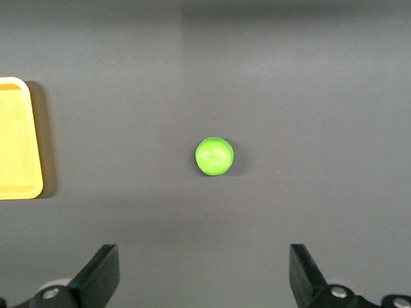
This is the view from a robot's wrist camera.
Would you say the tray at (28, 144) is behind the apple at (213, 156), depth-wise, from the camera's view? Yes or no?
yes
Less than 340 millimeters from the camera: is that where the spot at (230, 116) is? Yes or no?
no
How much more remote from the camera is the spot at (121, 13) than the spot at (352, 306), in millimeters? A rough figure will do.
About 511 millimeters.
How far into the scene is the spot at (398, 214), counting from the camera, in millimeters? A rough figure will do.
Maybe 616 millimeters.
